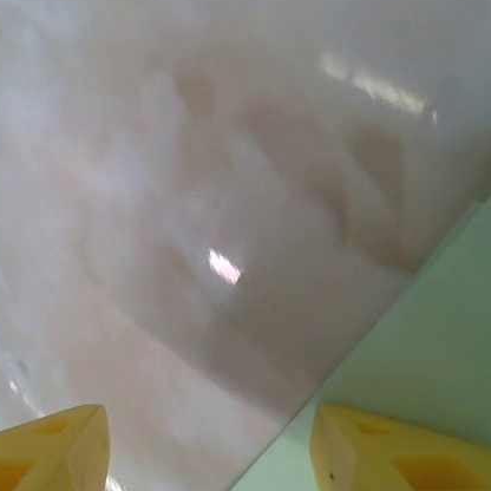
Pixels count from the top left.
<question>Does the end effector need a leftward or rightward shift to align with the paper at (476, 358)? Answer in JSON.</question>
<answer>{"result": "right"}</answer>
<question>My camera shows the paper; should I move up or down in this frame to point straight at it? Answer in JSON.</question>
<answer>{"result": "up"}</answer>
